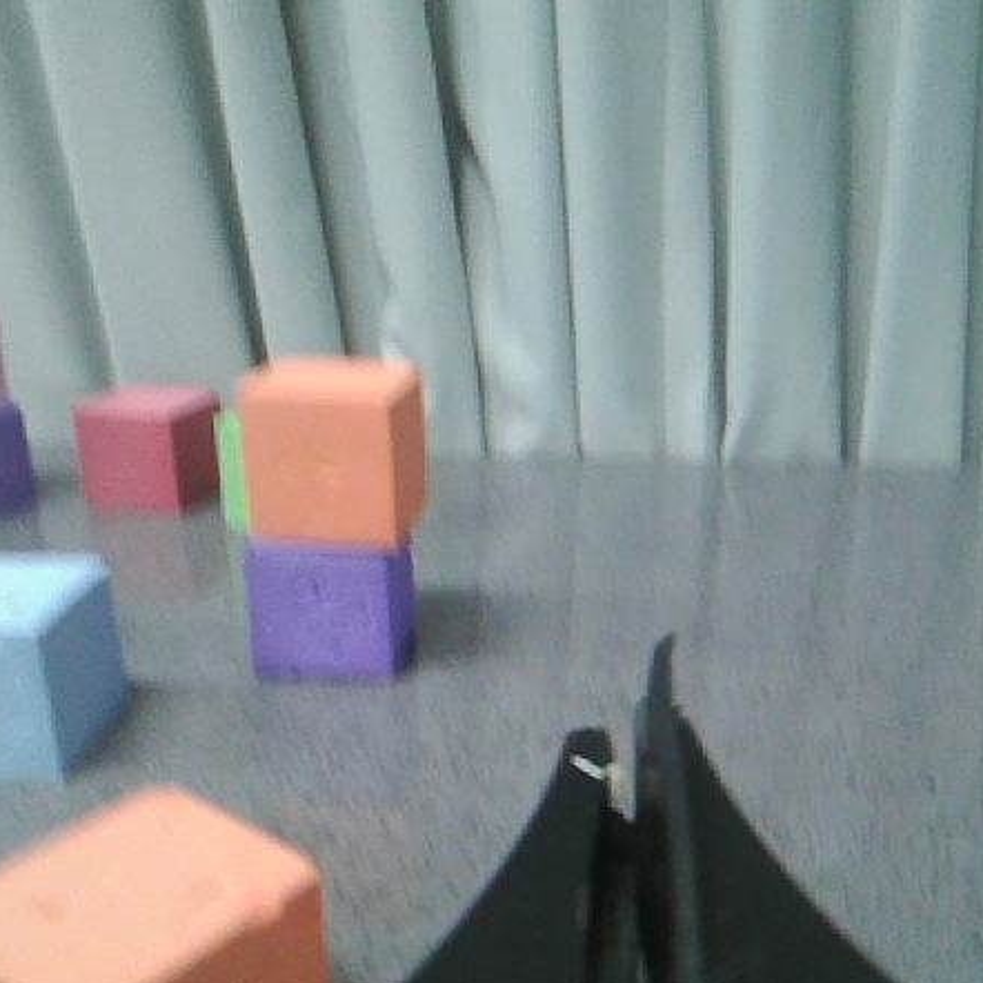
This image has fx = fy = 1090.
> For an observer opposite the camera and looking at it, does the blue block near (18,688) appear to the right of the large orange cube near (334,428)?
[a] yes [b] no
a
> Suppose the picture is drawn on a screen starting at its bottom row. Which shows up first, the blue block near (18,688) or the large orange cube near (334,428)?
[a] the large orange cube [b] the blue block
b
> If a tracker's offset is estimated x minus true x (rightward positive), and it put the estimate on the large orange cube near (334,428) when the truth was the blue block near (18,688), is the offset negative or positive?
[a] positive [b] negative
a
